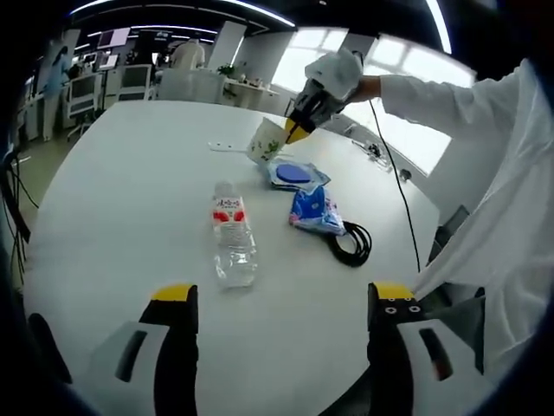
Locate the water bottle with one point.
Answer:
(232, 232)

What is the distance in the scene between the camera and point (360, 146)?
1.629 metres

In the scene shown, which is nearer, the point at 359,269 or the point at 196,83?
the point at 359,269

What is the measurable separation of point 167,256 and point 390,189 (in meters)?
1.016

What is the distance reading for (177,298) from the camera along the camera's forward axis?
0.079 m

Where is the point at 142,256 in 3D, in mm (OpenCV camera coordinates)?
(-185, 66, 179)

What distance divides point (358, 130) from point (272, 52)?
11.700 ft

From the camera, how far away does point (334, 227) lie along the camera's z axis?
330 millimetres

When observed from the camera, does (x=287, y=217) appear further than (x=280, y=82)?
No

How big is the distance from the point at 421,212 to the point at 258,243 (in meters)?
1.033

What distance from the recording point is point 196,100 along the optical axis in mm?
922

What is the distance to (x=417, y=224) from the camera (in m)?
0.663

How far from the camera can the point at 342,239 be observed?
0.371 m

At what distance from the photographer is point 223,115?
28.89 inches

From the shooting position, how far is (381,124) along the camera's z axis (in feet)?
7.104

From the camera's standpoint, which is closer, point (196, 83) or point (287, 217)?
point (287, 217)

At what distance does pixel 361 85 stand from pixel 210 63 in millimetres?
5782

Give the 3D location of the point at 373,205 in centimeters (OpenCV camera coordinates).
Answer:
(31.6, -0.3, 58.8)
